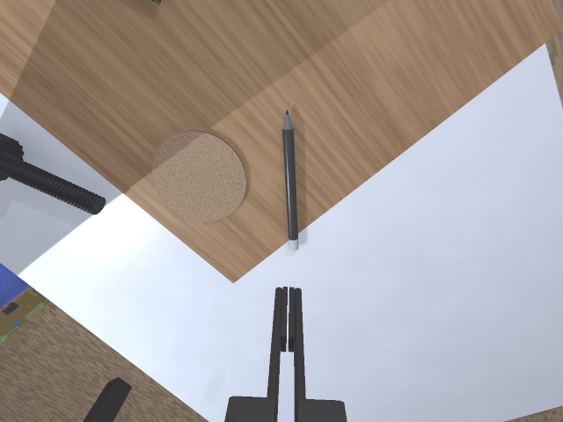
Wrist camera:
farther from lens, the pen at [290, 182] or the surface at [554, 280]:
the surface at [554, 280]
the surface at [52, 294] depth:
13.7 inches
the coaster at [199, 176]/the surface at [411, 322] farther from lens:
the surface at [411, 322]
